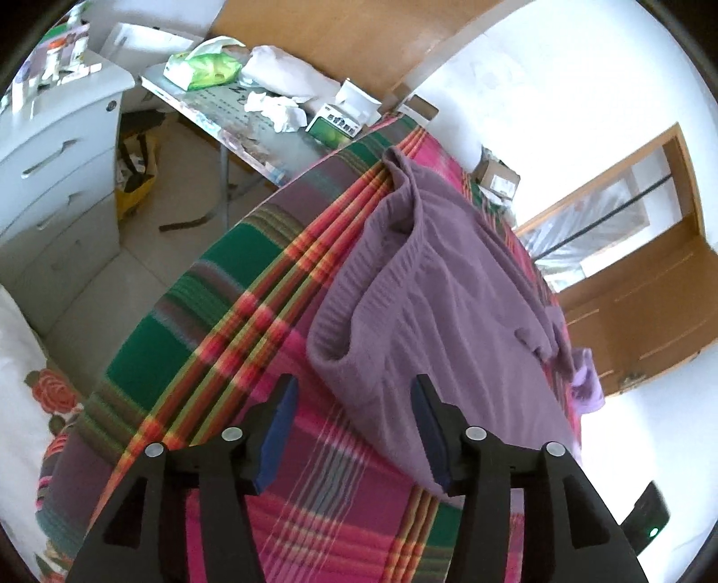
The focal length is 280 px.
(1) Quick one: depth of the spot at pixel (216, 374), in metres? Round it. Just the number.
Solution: 0.11
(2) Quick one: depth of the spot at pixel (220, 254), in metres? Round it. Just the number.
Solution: 0.13
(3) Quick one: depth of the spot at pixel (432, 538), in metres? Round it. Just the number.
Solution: 0.13
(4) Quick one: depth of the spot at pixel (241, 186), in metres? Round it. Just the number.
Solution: 0.64
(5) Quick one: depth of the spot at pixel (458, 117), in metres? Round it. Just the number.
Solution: 1.09
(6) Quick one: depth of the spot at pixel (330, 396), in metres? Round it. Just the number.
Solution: 0.14
